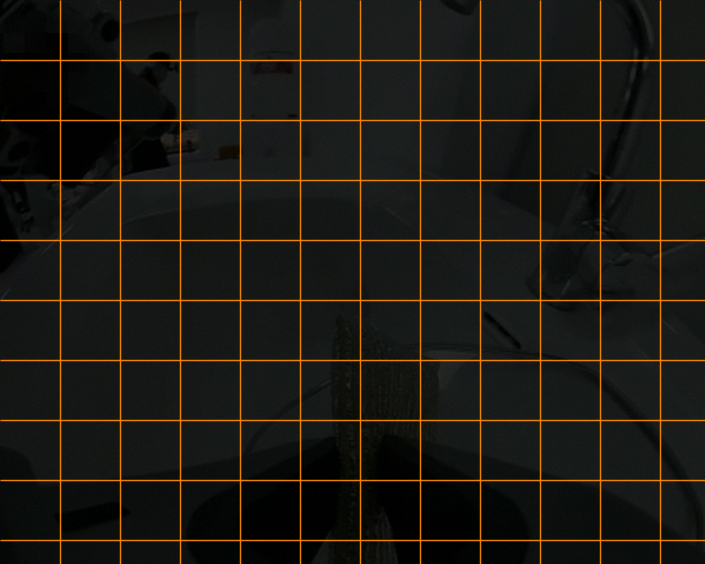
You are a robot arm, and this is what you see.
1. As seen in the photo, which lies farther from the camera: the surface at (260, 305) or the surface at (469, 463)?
Given the surface at (260, 305) and the surface at (469, 463), the farther one from the lens is the surface at (260, 305).
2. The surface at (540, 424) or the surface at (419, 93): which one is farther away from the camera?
Of the surface at (540, 424) and the surface at (419, 93), the one farther from the camera is the surface at (419, 93).
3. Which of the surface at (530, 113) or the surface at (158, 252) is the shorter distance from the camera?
Between the surface at (530, 113) and the surface at (158, 252), the one more in the foreground is the surface at (158, 252).
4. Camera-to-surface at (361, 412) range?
The camera is separated from the surface at (361, 412) by 95 millimetres.
